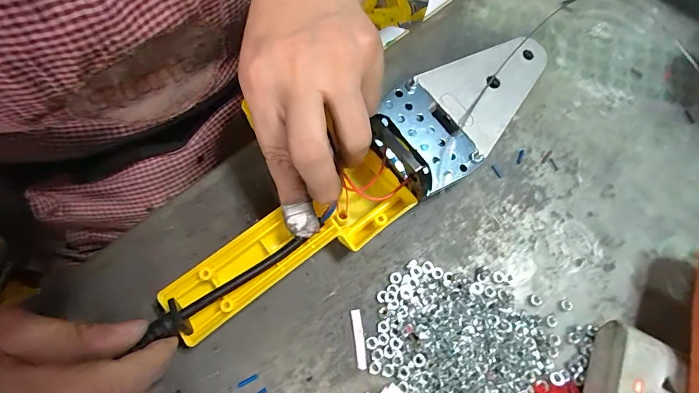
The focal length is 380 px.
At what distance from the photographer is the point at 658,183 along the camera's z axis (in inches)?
10.23

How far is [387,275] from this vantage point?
231 mm

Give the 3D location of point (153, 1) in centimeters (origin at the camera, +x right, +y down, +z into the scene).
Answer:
(-10.3, -10.3, 19.8)

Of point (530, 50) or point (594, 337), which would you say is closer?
point (594, 337)

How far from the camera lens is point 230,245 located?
20.8 cm

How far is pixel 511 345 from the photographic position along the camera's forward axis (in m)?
0.214

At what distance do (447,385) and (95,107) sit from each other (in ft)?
0.894

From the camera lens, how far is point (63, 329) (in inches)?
6.56

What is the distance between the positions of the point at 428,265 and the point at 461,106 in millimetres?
101

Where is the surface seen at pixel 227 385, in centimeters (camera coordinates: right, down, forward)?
(-6.7, 10.4, 20.7)

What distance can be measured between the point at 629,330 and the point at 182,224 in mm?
264

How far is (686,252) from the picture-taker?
0.247 meters

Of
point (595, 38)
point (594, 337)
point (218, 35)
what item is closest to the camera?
point (594, 337)

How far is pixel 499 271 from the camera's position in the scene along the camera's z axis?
236 millimetres

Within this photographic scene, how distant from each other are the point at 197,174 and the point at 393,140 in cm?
20.4

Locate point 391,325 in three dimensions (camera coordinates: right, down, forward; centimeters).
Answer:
(2.5, 7.5, 21.9)

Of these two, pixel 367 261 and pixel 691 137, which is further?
pixel 691 137

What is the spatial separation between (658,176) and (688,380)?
0.442 ft

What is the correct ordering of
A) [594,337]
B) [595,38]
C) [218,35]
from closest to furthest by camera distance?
[594,337] < [218,35] < [595,38]

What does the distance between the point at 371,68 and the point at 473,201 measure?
117mm

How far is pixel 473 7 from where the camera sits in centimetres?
29.8

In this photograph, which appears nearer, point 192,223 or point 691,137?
point 192,223

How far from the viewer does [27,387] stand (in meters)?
0.133
